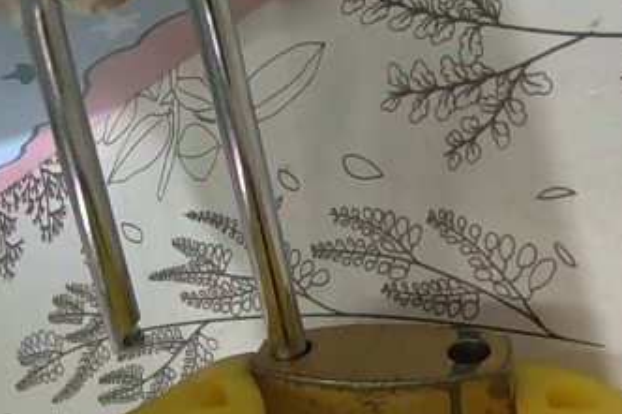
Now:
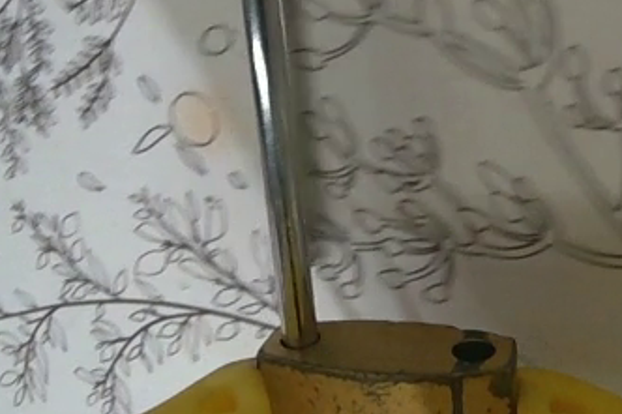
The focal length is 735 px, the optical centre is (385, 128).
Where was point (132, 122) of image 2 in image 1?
out of view
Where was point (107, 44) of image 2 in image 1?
out of view
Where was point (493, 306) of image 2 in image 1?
out of view
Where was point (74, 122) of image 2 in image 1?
out of view
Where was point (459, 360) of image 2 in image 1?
on the gripper
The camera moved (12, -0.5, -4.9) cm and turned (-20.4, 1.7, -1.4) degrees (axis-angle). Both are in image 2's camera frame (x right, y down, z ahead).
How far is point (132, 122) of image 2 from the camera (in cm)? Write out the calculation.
Same point in image 1: out of view, so can't triangulate
Depth by eye ~ 12.0 cm
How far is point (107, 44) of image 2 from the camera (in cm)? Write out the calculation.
Same point in image 1: out of view, so can't triangulate
Depth by eye ~ 11.8 cm
